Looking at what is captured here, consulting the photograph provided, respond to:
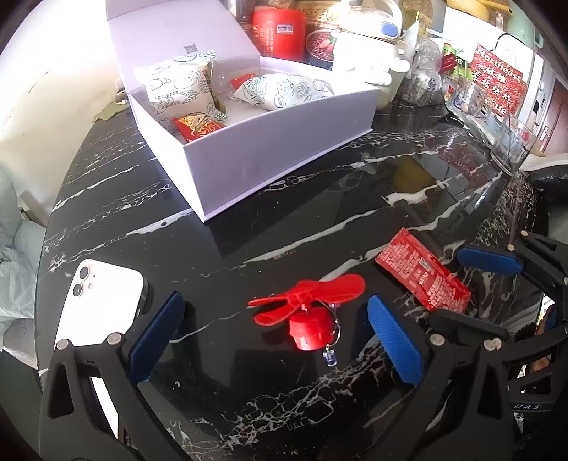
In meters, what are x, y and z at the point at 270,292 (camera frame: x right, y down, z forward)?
(-0.004, 0.036, 0.118)

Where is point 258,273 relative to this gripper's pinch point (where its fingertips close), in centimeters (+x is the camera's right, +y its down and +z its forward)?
(-1.1, -0.8, -0.6)

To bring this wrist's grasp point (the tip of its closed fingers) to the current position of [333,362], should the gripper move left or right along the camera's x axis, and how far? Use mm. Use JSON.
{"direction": "right", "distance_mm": 29}

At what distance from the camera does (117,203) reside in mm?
157

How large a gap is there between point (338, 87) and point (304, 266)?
0.759 ft

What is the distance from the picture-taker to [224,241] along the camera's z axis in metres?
0.137

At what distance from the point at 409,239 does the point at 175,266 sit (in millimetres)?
157

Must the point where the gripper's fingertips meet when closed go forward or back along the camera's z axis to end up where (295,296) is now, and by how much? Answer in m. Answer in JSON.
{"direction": "back", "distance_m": 0.039}

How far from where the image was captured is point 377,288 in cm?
11.8

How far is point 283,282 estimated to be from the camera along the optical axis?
0.398ft

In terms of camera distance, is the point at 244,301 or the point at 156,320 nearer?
the point at 156,320

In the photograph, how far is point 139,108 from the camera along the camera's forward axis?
15.9cm

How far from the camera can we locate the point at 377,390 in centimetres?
8.2

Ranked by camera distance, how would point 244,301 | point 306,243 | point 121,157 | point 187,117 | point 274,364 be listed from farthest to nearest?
point 121,157 > point 187,117 > point 306,243 > point 244,301 > point 274,364

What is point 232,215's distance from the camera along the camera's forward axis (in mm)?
150

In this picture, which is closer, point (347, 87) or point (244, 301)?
point (244, 301)

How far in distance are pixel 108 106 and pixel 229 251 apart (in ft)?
1.752

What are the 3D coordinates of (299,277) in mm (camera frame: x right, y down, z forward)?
(13, 29, 124)

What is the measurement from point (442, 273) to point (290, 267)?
10.5cm

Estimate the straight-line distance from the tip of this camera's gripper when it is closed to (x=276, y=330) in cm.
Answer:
3.2

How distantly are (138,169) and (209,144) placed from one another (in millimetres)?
130

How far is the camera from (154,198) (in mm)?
161

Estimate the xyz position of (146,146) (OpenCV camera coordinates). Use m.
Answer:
(-0.155, -0.096, 0.213)

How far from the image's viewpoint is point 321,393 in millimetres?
84

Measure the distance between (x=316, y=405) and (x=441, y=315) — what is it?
3.28 inches

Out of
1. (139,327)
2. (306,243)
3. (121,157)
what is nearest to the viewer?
(139,327)

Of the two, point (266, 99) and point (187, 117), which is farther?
point (266, 99)
